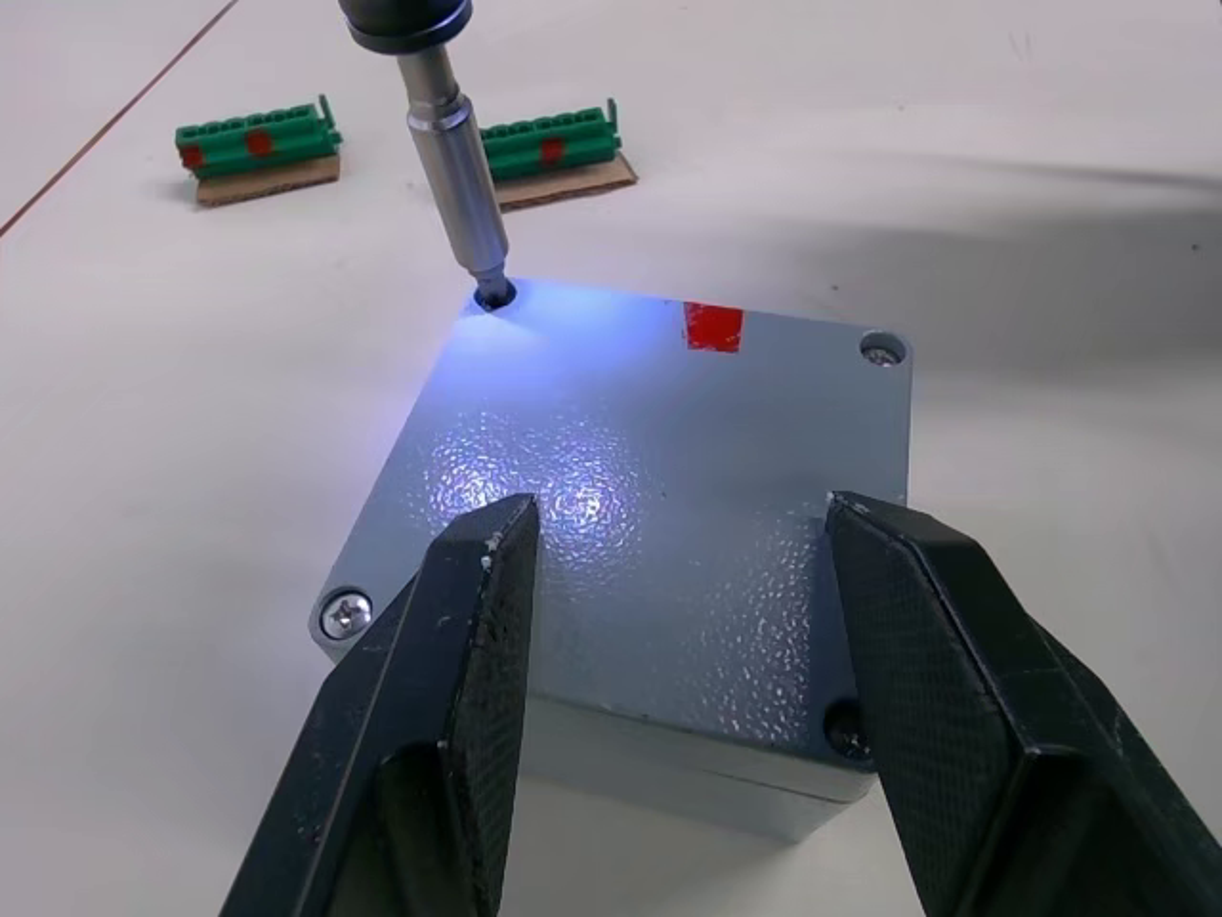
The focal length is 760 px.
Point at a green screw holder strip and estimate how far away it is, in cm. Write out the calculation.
Location: (575, 138)
Opposite edges: (547, 117), (559, 168)
Apparent size = √((559 - 547)² + (168 - 117)²) = 52 px
True size ≈ 1.6 cm
Depth = focal length · true size / apparent size = 760 · 1.6 / 52 = 23.4 cm
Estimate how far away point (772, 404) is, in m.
0.115
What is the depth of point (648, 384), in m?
0.119
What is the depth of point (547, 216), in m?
0.233
